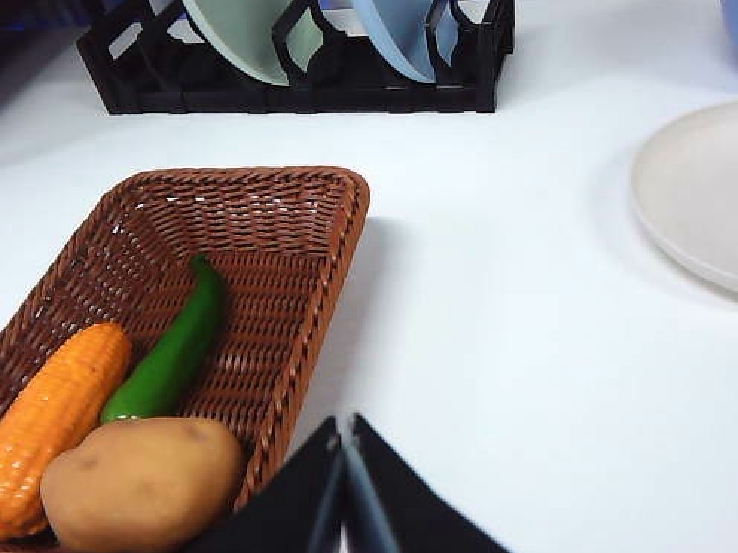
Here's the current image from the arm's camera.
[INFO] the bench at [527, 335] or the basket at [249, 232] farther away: The basket.
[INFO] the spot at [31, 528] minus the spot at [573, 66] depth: -0.313 meters.
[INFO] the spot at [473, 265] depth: 0.458 meters.
